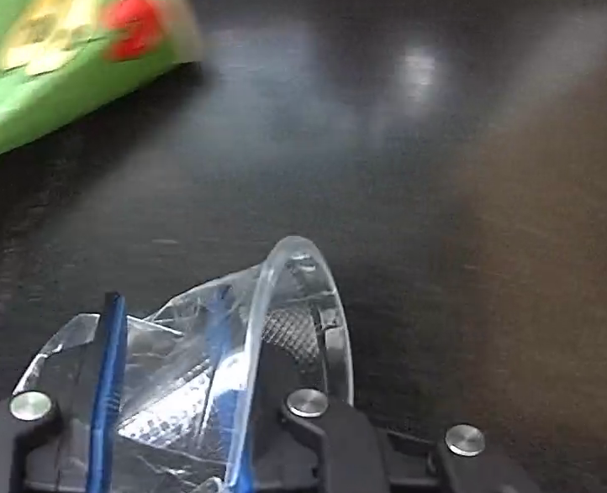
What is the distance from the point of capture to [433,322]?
16.1 cm

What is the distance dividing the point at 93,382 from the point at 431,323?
0.109 metres

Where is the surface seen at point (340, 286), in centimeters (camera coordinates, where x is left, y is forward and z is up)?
(-1.2, 16.4, -1.3)

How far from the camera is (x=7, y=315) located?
169 mm

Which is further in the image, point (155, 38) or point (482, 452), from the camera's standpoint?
point (155, 38)

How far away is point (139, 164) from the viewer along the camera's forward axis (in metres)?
0.170

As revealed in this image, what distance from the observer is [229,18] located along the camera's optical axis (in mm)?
173

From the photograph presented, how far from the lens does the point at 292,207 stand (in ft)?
0.545

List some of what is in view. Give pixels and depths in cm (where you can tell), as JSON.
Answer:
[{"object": "black countertop", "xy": [502, 178], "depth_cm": 16.3}, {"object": "crushed clear plastic cup", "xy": [208, 387]}]

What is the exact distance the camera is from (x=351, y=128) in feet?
0.550

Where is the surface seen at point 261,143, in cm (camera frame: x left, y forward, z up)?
(1.4, 16.9, 3.4)

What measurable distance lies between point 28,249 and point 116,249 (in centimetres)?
3.7

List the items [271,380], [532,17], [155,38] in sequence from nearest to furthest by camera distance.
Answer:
[271,380] < [155,38] < [532,17]

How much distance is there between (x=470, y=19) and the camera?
0.168 meters

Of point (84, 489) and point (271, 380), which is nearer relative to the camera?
point (84, 489)

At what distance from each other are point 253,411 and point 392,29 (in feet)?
0.454

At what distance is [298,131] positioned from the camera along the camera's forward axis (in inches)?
6.63

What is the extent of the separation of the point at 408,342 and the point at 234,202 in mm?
72
